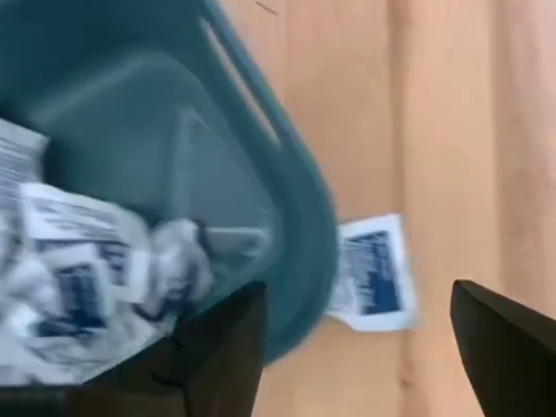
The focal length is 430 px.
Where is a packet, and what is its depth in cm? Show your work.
Location: (374, 299)
Edge pixels: (358, 222), (375, 330)
Size in the image = √((375 − 358)² + (330 − 222)²) = 109 px
Physical size ≈ 4.6 cm
Distance from the camera = focal length × physical size ÷ size in the image = 430 × 4.6 ÷ 109 = 18.1 cm
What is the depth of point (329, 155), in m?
0.180
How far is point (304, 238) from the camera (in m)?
0.172
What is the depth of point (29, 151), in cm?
16.9
